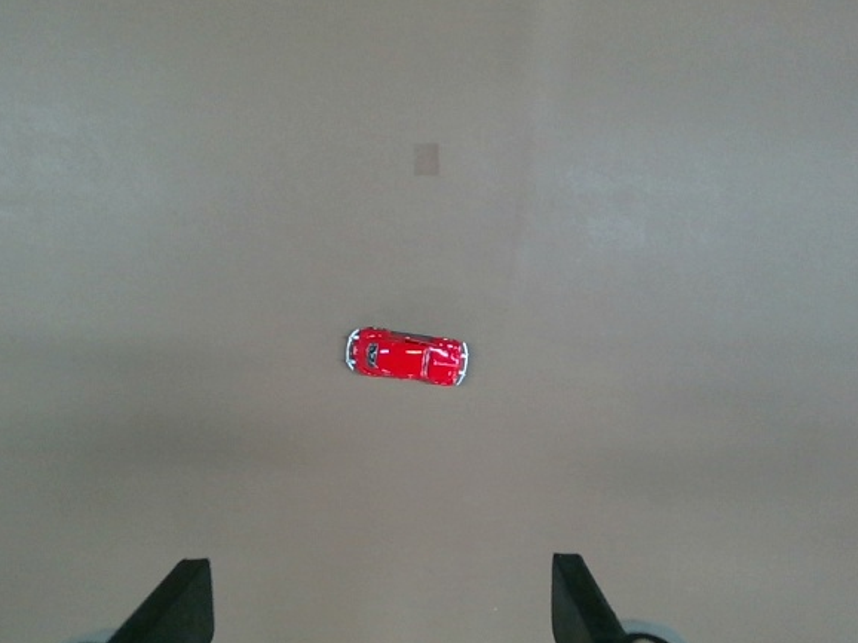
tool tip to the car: 386 mm.
